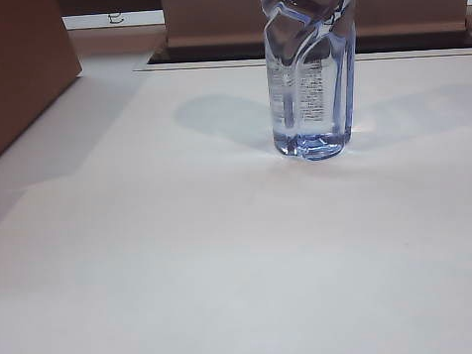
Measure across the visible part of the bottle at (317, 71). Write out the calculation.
True size ≈ 6.1 cm
Opposite edges: (267, 71), (353, 71)
Apparent size = 353 - 267 = 86 px
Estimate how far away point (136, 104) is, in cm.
44.5
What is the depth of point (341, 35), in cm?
29.1
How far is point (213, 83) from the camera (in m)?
0.470
